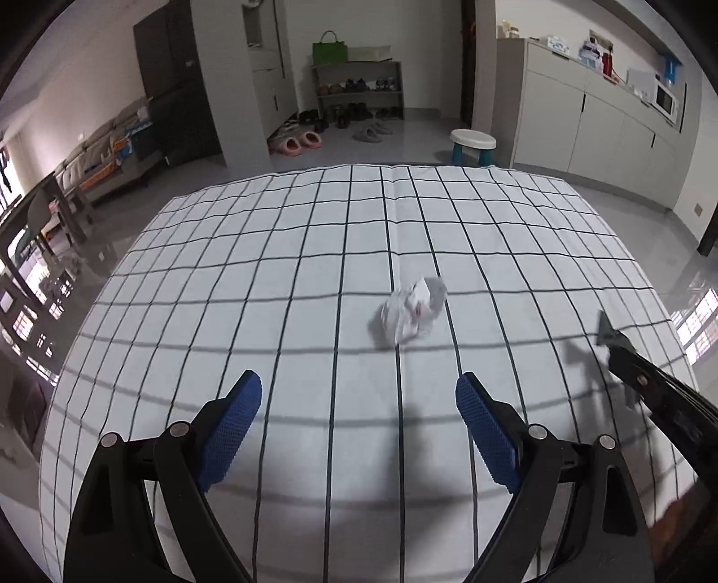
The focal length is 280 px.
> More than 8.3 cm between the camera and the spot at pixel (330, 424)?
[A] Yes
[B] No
A
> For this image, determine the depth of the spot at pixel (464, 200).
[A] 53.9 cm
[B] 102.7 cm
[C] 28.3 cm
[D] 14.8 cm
C
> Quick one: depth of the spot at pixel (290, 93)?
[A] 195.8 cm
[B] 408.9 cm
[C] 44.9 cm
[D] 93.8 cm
A
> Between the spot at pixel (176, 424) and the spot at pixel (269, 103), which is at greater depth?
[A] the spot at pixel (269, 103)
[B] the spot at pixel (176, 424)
A
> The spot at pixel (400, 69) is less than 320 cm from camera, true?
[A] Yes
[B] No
A
